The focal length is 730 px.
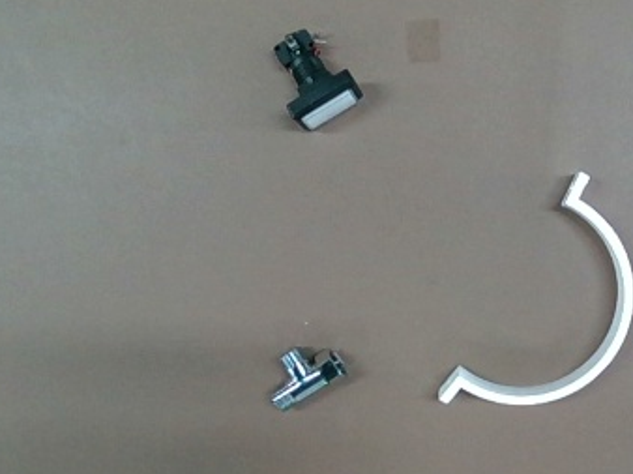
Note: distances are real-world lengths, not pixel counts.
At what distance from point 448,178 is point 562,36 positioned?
0.424 ft

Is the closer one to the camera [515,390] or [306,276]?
[515,390]

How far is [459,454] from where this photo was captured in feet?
1.76

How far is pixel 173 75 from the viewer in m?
0.57

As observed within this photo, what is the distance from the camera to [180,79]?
1.870 ft

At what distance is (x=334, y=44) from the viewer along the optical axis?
1.799 feet

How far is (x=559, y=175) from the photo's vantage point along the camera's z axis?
519 mm

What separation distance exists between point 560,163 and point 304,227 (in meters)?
0.20

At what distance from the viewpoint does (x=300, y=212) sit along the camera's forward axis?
55.5 centimetres

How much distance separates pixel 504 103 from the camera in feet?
1.72

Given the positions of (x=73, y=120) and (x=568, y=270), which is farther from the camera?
(x=73, y=120)

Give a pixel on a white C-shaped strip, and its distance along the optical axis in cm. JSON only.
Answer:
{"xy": [624, 302], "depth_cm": 49.7}

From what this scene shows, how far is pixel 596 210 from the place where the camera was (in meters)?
0.51

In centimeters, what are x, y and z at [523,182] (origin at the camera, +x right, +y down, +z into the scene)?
(15.1, -4.0, 52.3)

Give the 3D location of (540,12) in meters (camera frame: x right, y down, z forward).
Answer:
(0.160, -0.160, 0.520)

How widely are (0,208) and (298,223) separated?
0.23 metres

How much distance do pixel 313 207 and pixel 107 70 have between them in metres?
0.18

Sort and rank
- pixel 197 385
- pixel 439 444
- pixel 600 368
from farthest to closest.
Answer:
pixel 197 385, pixel 439 444, pixel 600 368
